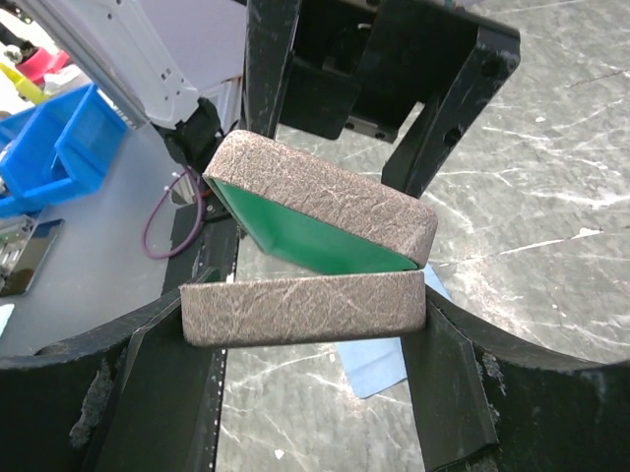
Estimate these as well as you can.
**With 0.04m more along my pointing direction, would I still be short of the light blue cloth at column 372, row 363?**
yes

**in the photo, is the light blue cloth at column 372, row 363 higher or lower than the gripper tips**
lower

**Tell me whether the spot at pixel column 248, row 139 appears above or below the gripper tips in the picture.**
above

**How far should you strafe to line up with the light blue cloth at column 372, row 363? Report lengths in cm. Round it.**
6cm to the right

